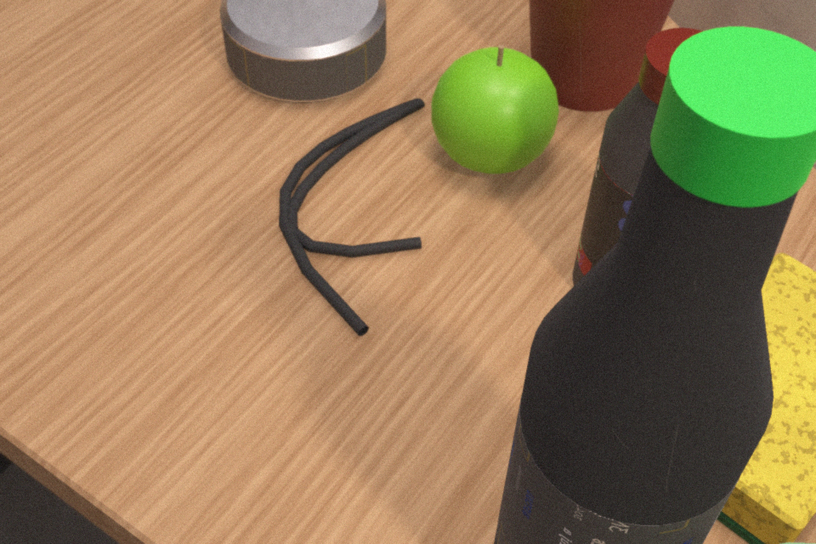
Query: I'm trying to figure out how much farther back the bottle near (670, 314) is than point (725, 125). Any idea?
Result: 3.7 cm.
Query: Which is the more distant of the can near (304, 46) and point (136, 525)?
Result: The can near (304, 46).
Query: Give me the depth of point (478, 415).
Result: 40.3 cm.
